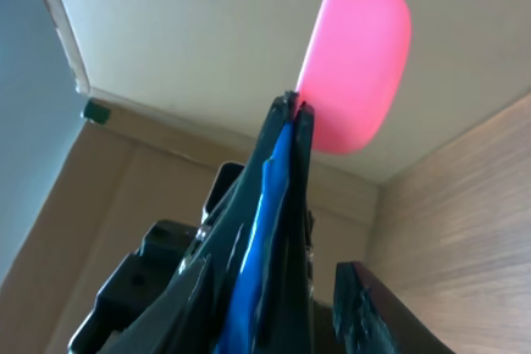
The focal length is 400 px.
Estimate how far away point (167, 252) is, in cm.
16.9
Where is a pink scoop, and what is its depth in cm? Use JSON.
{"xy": [359, 44], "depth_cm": 13.0}
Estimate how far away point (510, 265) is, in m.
0.50
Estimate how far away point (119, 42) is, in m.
0.76
